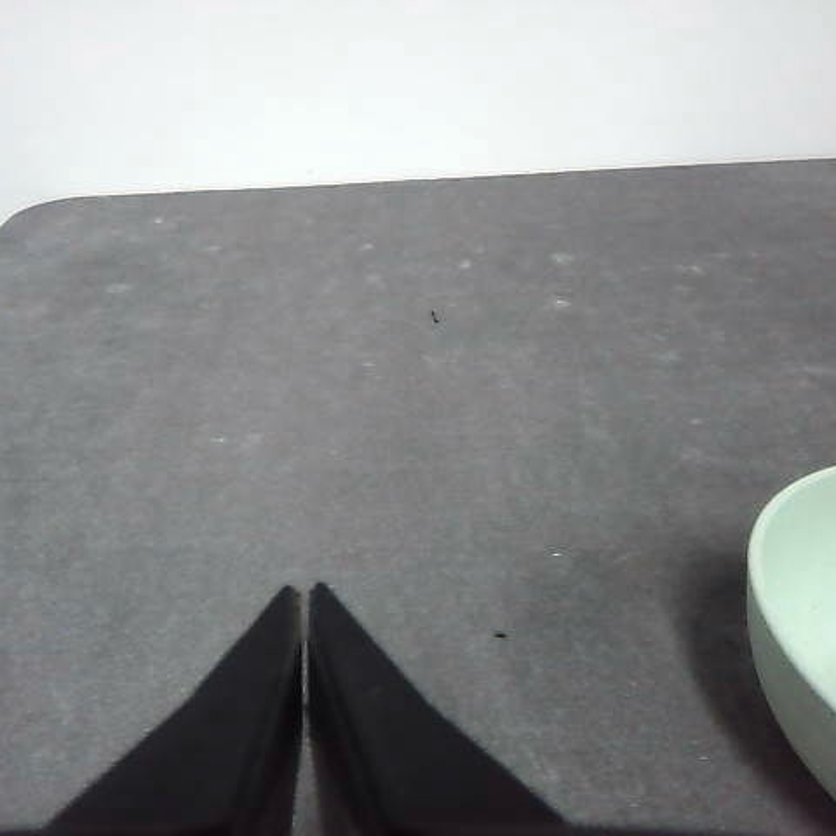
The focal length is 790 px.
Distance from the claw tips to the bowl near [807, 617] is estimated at 19.9 centimetres.
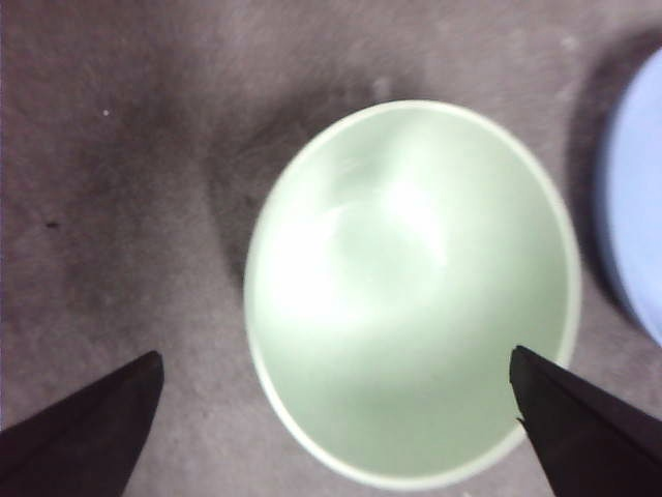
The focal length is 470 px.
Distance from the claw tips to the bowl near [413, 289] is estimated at 10.8 centimetres.
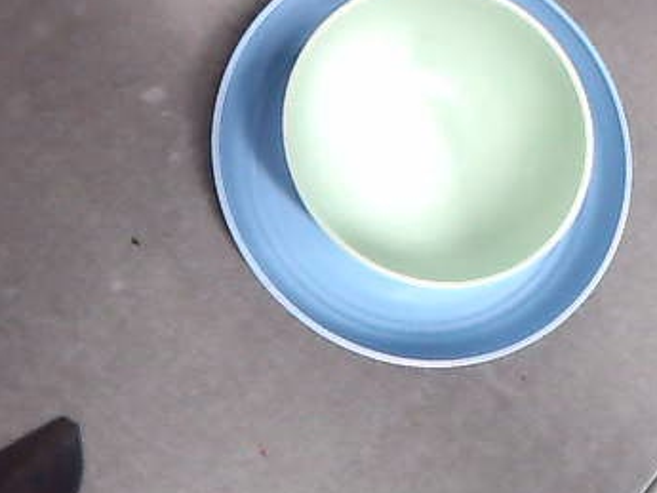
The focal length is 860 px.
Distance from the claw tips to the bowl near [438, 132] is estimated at 30.9 centimetres.
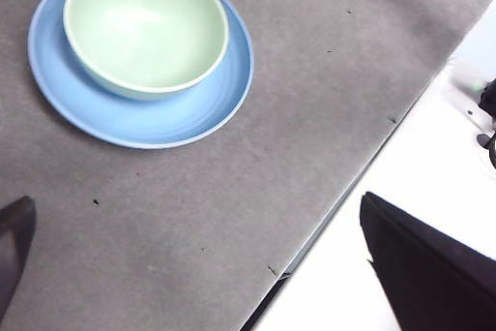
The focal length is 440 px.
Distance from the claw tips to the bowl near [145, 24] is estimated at 35.0 centimetres.
